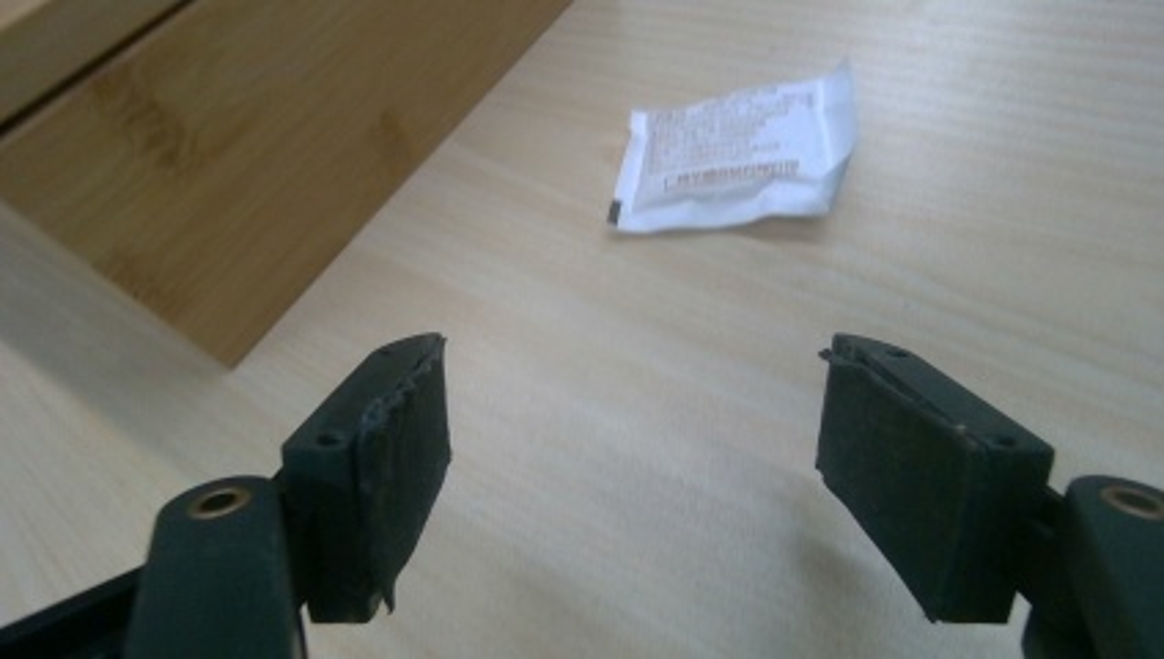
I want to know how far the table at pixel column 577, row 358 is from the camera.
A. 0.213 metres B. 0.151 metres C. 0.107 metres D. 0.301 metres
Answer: B
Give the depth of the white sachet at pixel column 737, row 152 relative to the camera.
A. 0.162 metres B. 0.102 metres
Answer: A
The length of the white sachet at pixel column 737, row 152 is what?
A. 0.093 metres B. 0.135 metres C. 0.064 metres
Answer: C
